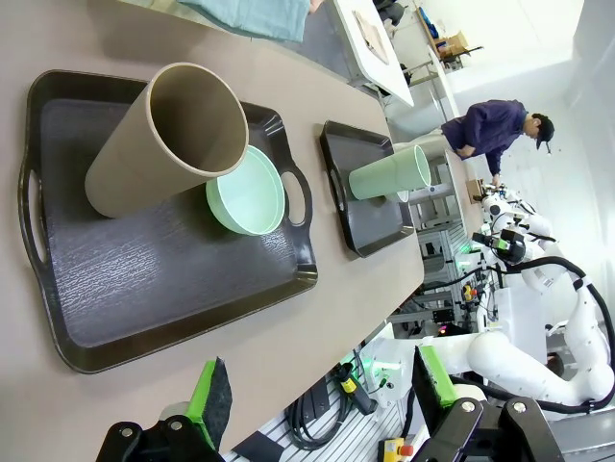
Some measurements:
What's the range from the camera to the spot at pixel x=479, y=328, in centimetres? ~221.4 centimetres
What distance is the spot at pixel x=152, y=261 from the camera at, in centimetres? ~34.0 centimetres
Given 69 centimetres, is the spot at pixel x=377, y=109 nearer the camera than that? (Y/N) N
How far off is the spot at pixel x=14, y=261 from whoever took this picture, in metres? ~0.225 metres
